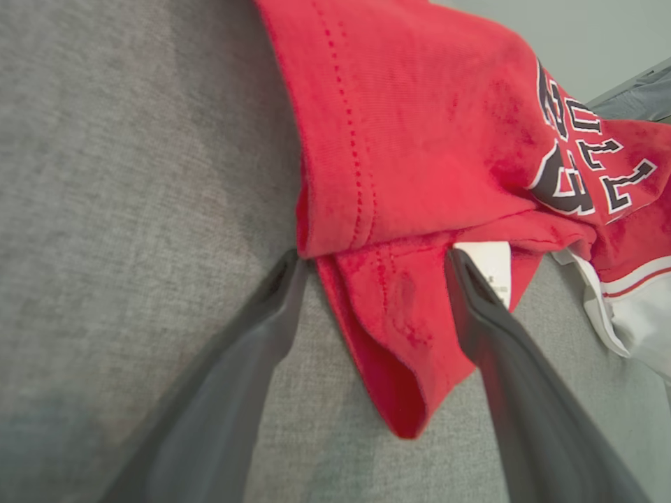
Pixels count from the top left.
How far is the surface at <615, 19> from where the picture was taken in cm? No need to be exact. Return JSON. -> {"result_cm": 52}
How far does the camera sit from the surface at <140, 98> in cm? No need to be exact. Return JSON. -> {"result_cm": 8}
Going by depth from the camera, is the surface at <659, 27> the nearer one relative to the surface at <335, 112>? Return JSON. -> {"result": false}
what's the real distance the surface at <615, 19> to the surface at <334, 245>
Answer in cm. No need to be exact. Return JSON. -> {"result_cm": 76}
How far into the scene is the surface at <334, 245>, counting from the camera in cm? No need to be exact. Return JSON. -> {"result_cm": 9}
Give me the range from the camera to the surface at <283, 124>. Answer in cm. No need to be exact. Return JSON. -> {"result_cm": 10}
From this vantage point, how far off is the surface at <286, 145> in cm? No need to be exact. Return JSON. -> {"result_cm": 10}
